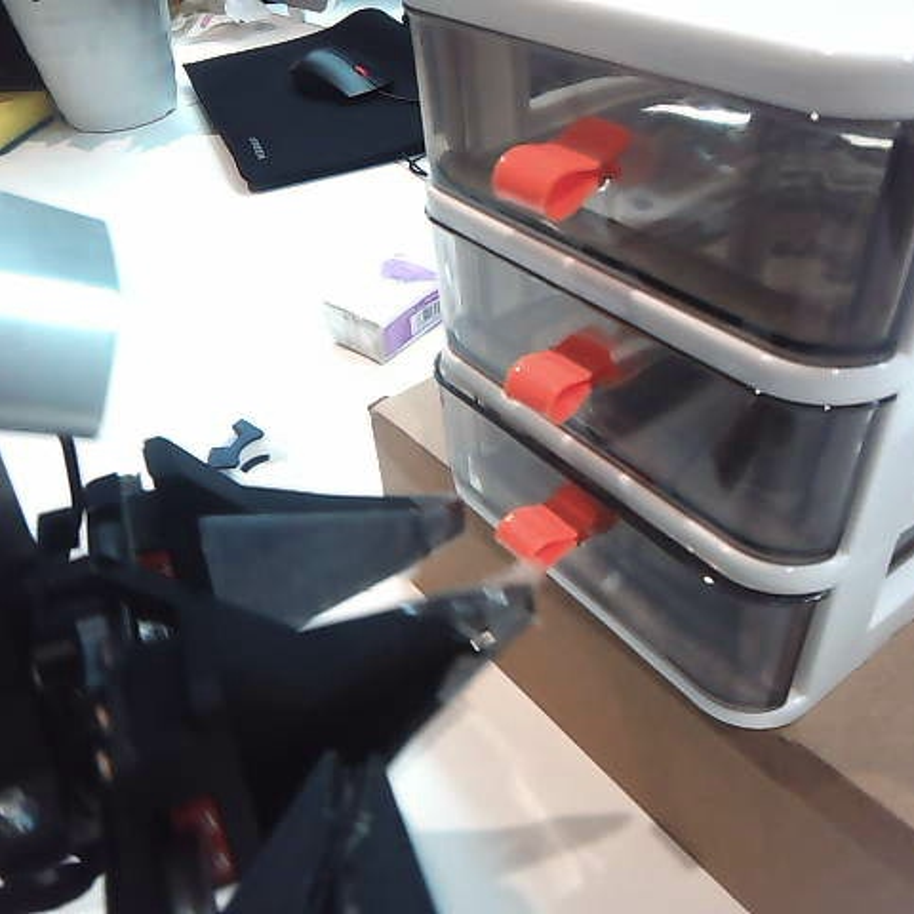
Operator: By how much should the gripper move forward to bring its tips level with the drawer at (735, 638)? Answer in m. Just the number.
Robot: 0.089
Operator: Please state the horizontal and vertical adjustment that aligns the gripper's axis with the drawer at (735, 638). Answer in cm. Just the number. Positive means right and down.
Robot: (7.7, 6.0)
